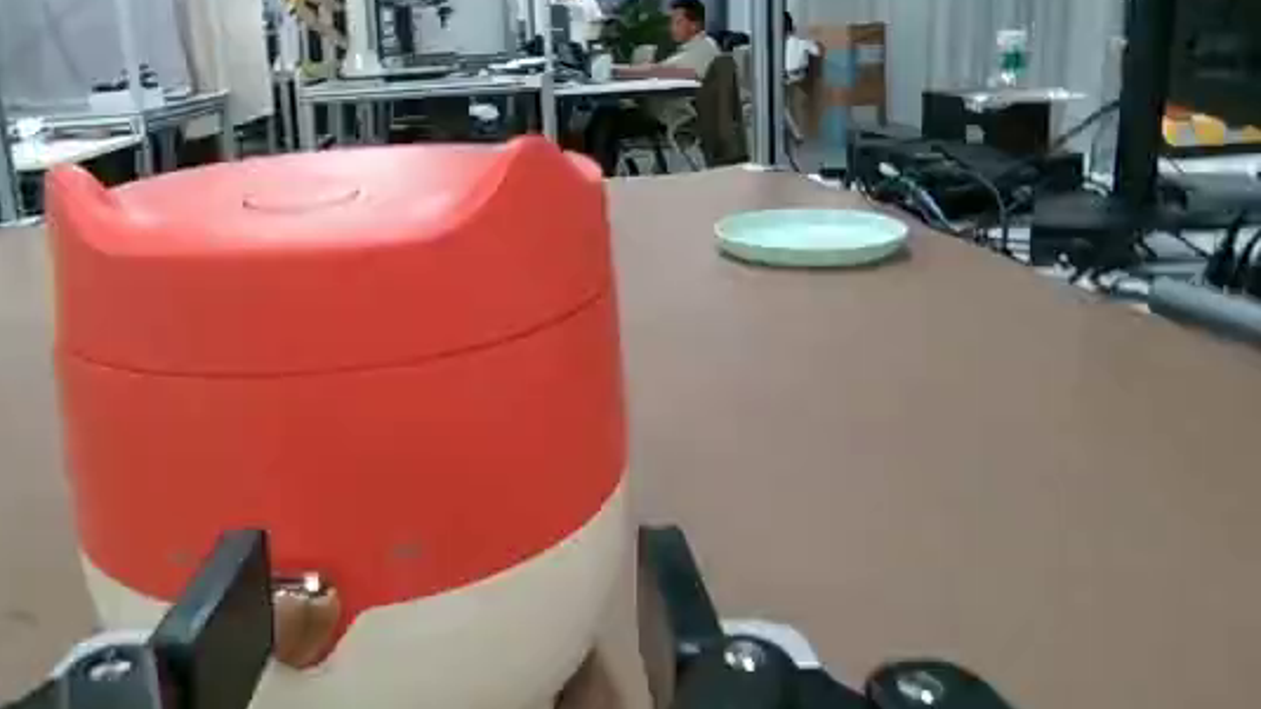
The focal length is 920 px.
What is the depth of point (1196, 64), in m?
0.968
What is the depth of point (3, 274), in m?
0.995
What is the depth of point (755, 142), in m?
1.394
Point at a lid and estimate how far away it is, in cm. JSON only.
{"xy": [390, 253], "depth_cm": 20.9}
